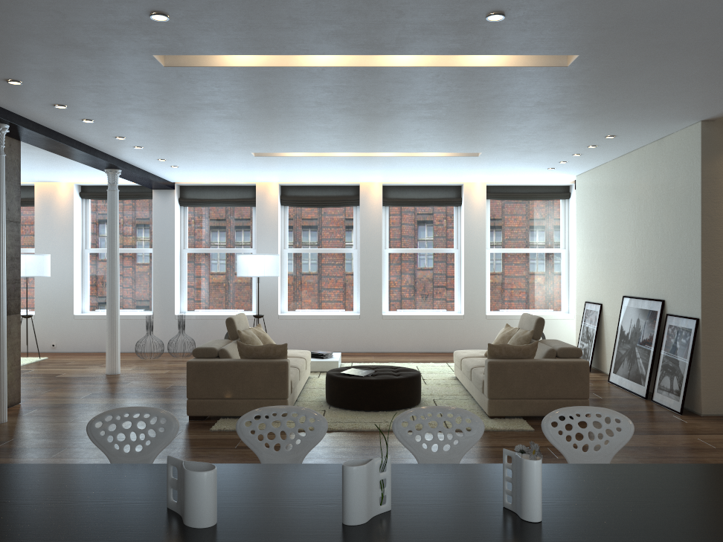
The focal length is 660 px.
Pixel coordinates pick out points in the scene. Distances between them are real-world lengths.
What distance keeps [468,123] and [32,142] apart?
479cm

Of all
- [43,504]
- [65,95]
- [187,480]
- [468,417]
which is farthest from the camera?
[65,95]

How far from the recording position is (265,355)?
21.6 ft

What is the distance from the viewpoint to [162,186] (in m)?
11.2

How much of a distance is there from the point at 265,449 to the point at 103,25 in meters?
2.80

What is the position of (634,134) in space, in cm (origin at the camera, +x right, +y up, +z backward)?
(304, 153, -733)

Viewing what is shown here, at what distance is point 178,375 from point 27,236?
196 inches

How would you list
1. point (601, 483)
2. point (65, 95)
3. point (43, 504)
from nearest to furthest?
1. point (43, 504)
2. point (601, 483)
3. point (65, 95)

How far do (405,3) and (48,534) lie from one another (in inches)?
123

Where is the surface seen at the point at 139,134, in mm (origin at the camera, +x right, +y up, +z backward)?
(-2480, 1529, -7387)

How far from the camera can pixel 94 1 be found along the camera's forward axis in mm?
3709

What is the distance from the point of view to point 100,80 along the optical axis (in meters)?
5.28

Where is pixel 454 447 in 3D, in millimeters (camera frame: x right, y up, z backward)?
(432, -822, -3074)

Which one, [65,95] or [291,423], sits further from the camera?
[291,423]

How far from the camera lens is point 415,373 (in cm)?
714

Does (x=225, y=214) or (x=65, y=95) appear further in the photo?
(x=225, y=214)

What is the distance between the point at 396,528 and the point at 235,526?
476mm

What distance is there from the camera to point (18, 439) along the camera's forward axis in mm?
5791

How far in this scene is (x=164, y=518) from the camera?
202cm

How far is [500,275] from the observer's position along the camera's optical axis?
1200cm

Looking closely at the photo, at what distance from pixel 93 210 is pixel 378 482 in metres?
11.3

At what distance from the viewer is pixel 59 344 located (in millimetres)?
11739

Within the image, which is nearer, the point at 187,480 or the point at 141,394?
the point at 187,480
